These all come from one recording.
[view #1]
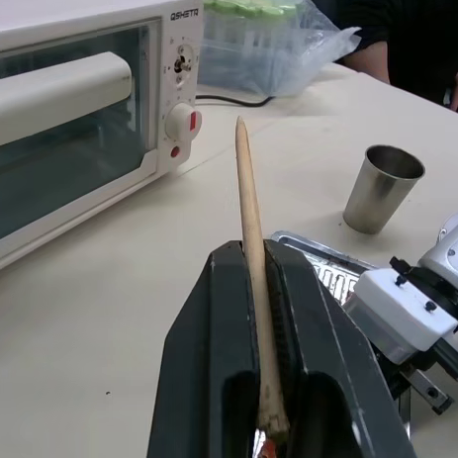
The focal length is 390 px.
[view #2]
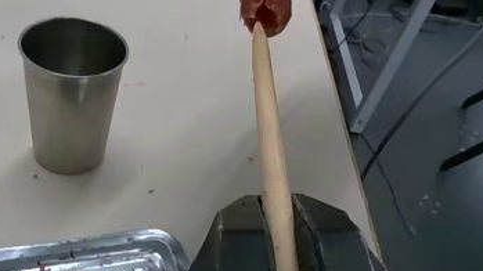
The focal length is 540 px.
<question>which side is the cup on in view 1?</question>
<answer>Right.</answer>
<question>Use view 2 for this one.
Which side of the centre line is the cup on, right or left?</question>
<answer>Left.</answer>
